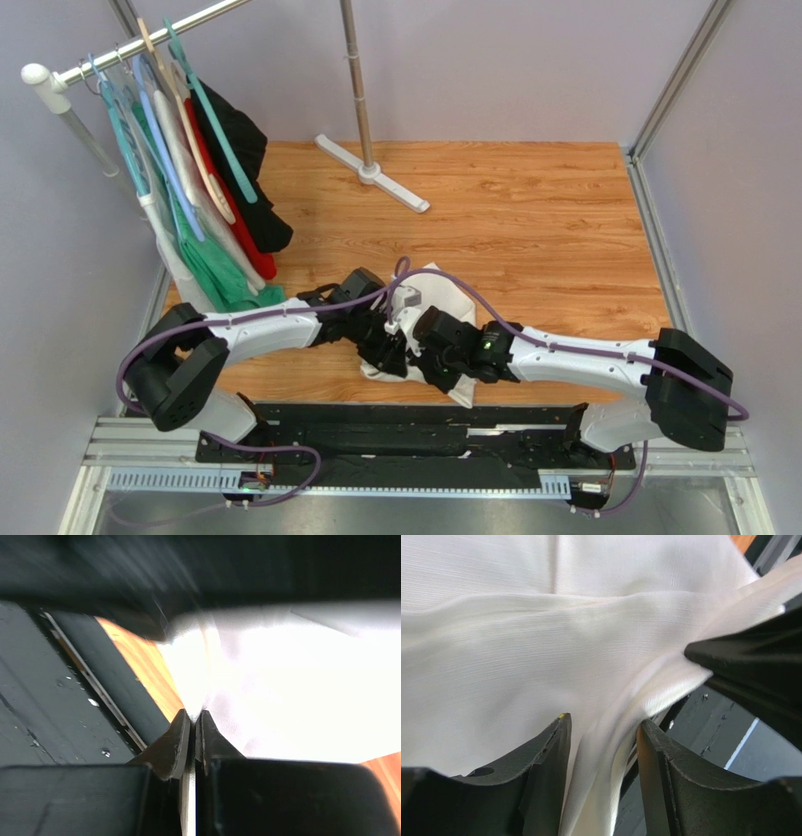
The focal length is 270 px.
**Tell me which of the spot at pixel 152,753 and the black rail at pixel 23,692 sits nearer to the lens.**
the spot at pixel 152,753

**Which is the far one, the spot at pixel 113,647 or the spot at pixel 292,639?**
the spot at pixel 113,647

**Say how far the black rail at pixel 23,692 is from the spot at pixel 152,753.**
6.4 inches

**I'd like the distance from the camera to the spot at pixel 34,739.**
8.2 inches

